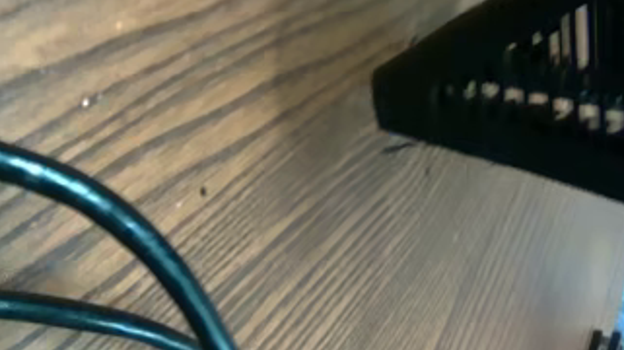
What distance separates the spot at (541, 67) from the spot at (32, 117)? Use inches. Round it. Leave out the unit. 4
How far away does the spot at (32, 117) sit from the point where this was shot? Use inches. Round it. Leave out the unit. 4
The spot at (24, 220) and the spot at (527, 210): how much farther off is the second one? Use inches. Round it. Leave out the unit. 10
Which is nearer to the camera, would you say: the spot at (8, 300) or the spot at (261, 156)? spot at (8, 300)
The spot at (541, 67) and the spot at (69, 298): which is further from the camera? spot at (541, 67)
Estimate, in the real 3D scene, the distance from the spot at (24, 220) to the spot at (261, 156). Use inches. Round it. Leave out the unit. 3
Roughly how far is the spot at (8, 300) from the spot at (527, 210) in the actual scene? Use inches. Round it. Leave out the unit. 12
